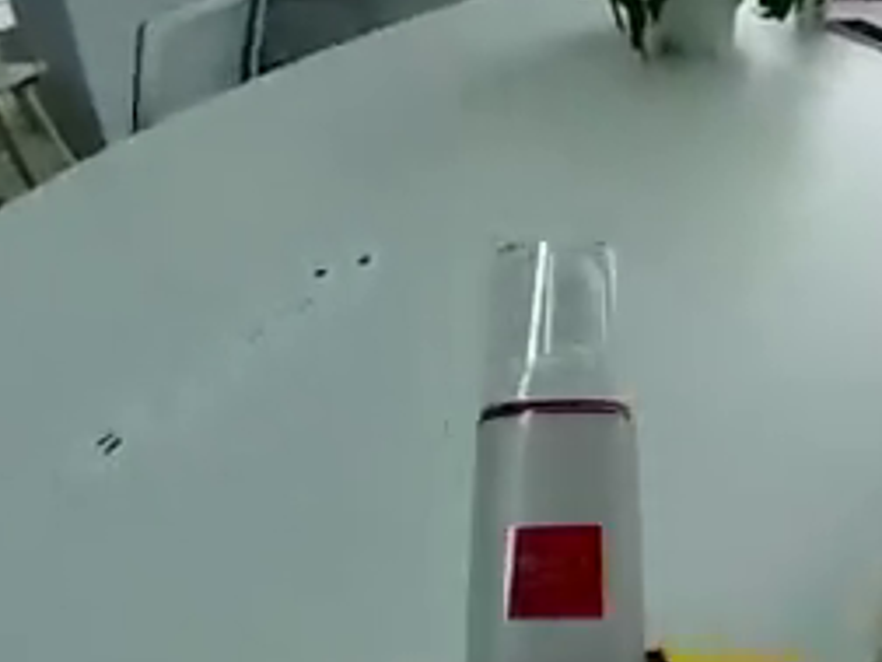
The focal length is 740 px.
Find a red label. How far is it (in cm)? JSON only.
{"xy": [558, 572], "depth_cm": 10.4}
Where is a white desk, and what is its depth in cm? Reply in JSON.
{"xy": [85, 467], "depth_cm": 38.5}
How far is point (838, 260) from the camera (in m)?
0.487
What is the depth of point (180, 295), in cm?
53.6
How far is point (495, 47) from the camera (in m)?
1.041
